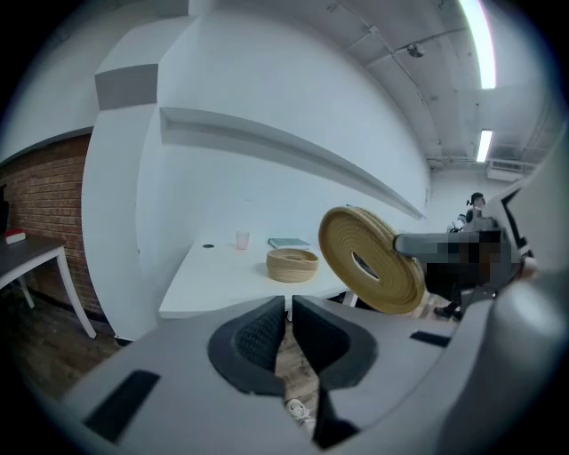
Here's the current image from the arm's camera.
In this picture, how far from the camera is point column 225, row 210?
~0.789 m.
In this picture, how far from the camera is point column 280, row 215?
~0.963 m.
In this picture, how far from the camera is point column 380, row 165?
~1.210 m.
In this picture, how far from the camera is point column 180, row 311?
~0.238 m.
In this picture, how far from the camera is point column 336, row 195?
~1.171 m.
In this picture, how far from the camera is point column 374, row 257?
~0.183 m.
